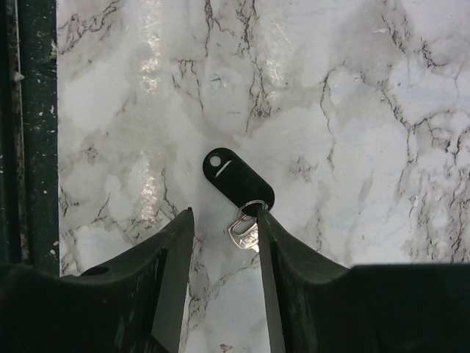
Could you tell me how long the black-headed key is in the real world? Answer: 1.9 inches.
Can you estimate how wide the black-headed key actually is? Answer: 0.9 inches.
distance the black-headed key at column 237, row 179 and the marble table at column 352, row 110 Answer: 3.0 inches.
